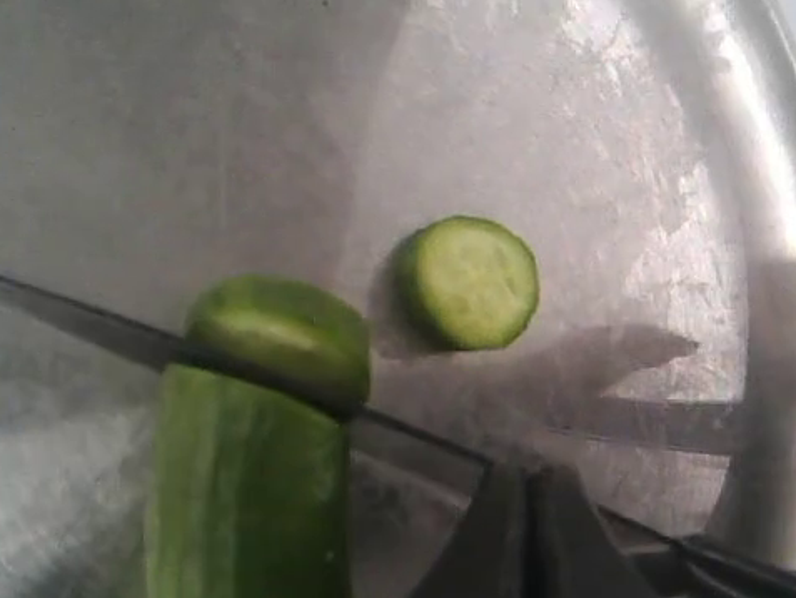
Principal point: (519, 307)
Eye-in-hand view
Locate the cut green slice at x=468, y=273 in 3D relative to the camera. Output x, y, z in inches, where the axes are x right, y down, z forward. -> (-0.3, -0.2, 4.7)
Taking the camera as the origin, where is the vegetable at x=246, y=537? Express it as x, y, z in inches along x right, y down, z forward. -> (-1.2, 1.0, 3.6)
